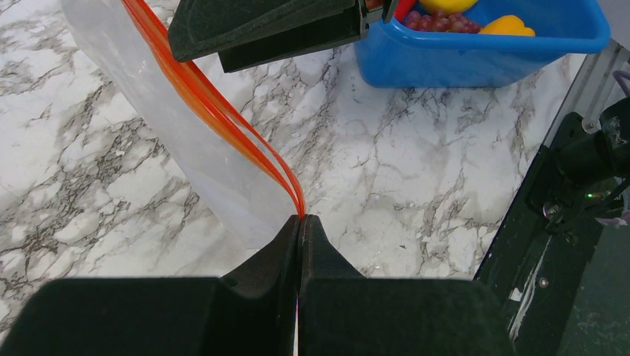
depth to the zipper at pixel (223,111): 0.141 m
farther object (pixel (348,138) | pixel (139,208)): pixel (348,138)
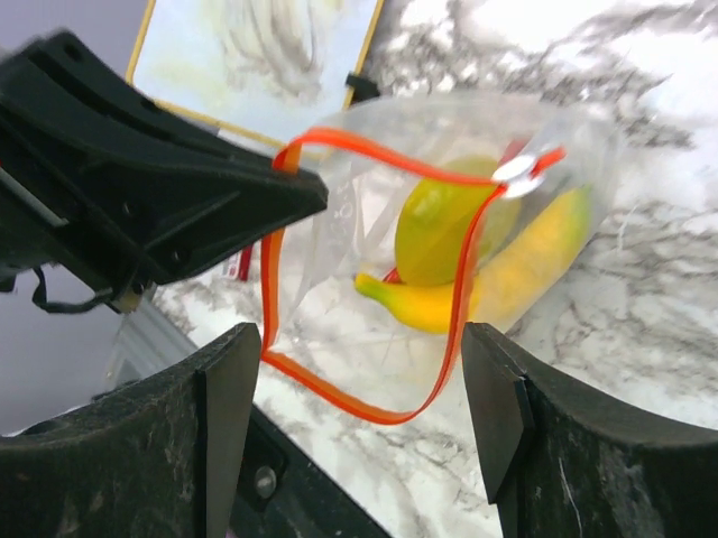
depth to the yellow banana at pixel (516,275): 0.267 m
farther object (pixel (305,432) | pixel (623,386)): pixel (305,432)
